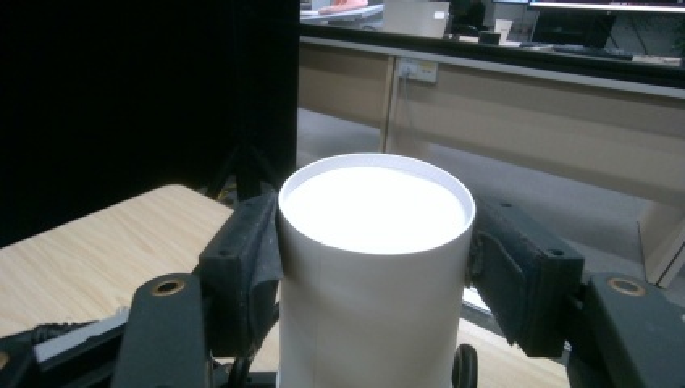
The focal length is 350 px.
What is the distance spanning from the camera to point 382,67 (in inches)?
61.77

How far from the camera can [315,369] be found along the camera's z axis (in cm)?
9.0

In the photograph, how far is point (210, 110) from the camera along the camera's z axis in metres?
1.38

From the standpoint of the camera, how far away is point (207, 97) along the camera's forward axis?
52.90 inches

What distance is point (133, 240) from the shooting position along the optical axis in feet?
1.27

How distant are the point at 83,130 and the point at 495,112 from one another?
56.74 inches

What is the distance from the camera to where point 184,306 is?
0.06 m

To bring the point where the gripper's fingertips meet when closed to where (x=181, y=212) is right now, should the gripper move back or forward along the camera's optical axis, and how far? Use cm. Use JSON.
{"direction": "forward", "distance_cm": 32.5}

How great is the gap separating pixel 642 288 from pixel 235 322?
7.7 centimetres

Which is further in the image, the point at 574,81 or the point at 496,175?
the point at 496,175

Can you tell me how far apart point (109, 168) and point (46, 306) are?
40.39 inches

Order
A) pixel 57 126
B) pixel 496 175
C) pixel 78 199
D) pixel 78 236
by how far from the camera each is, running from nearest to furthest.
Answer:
pixel 78 236 < pixel 57 126 < pixel 78 199 < pixel 496 175

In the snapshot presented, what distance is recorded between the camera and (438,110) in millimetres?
1511

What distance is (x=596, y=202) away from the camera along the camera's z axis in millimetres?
1864

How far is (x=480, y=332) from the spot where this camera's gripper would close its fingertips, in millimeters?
252

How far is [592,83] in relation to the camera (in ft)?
3.77

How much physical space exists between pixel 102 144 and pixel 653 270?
2.01m

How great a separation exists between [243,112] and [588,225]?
1678 mm

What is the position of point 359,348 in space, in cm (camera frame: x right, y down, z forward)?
(0.4, 3.7, 8.4)

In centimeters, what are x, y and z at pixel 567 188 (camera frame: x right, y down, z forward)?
(129.0, -3.3, 199.5)

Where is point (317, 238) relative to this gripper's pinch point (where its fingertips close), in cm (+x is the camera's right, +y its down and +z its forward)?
(-1.4, 0.4, -3.2)

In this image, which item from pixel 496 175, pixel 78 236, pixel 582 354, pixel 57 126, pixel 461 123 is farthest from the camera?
pixel 496 175

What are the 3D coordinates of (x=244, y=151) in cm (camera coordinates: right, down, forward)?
(-41.3, -18.2, 149.2)

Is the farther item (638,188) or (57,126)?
(638,188)

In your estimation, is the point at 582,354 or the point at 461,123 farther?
the point at 461,123

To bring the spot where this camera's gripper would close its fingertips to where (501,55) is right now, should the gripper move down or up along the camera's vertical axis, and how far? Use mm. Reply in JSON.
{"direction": "up", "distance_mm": 357}

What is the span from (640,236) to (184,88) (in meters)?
2.02
